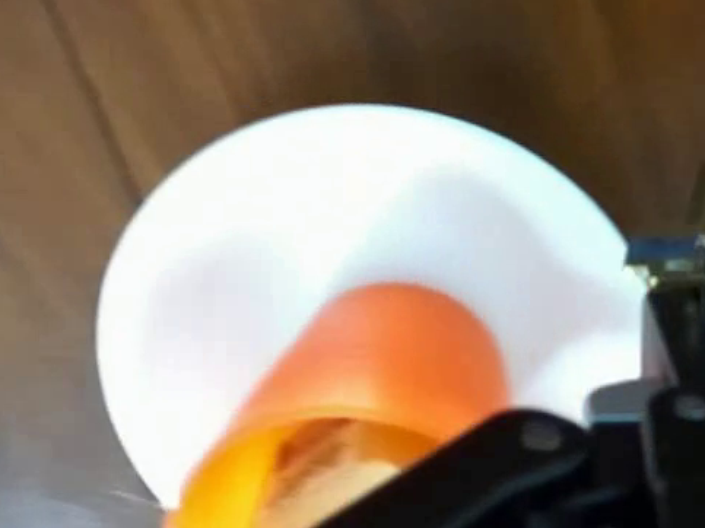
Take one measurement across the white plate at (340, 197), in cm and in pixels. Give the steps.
Physical span ≈ 12.4 cm
Edges: (97, 338), (613, 226)
Apparent span = √((613 − 97)² + (338 − 226)²) = 528 px
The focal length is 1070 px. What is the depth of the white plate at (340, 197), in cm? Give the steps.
Distance = focal length × physical span / apparent span = 1070 × 12.4 / 528 = 25.1 cm
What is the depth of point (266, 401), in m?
0.21
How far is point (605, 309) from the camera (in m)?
0.26
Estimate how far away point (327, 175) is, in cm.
25.4
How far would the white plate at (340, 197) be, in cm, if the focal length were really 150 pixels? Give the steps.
Distance = focal length × physical span / apparent span = 150 × 12.4 / 528 = 3.5 cm
